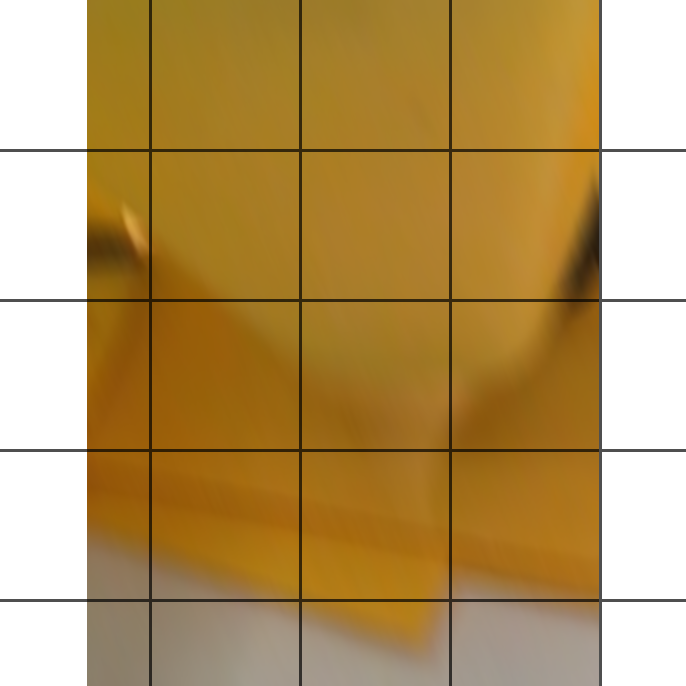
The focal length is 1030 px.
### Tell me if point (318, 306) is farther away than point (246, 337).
no

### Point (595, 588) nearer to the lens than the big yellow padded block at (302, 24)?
no

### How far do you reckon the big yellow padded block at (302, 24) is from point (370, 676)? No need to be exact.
Somewhere around 2 inches.

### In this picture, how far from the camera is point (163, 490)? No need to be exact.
That's 3 inches.

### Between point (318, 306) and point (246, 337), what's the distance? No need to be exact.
Straight line: 1 inch.

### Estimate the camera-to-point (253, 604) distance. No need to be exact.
About 3 inches.

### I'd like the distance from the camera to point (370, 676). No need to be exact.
Maybe 3 inches.

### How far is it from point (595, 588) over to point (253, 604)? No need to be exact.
Around 1 inch.

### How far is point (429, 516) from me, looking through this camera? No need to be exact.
Maybe 3 inches.

